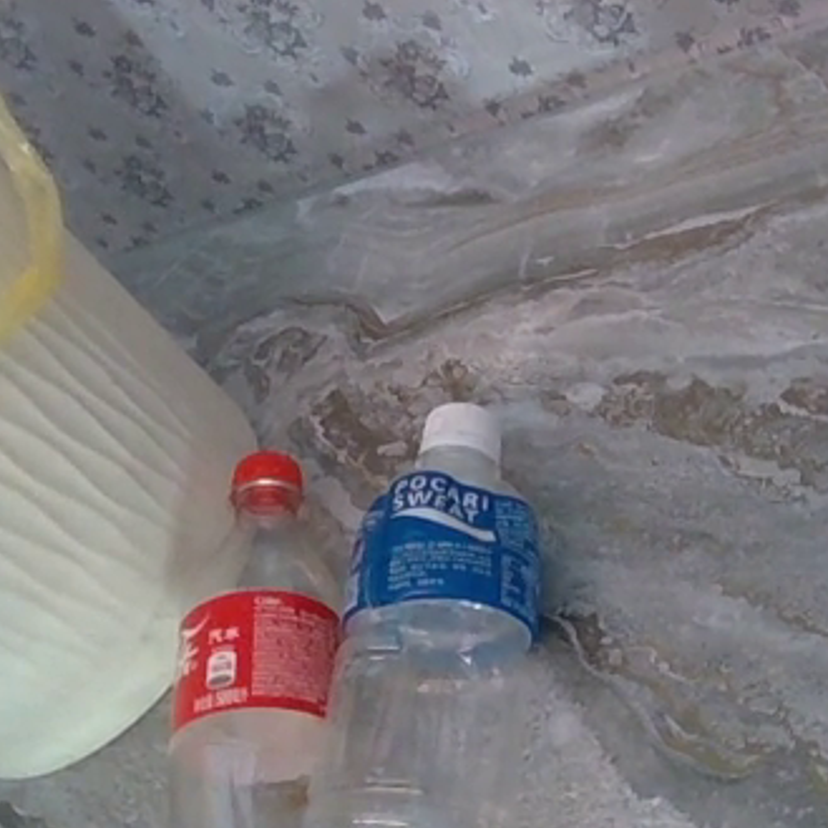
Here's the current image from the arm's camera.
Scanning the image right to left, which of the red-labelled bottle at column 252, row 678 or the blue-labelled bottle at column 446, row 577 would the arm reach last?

The red-labelled bottle

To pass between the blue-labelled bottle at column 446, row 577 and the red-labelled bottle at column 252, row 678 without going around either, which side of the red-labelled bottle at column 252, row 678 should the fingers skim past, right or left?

Right

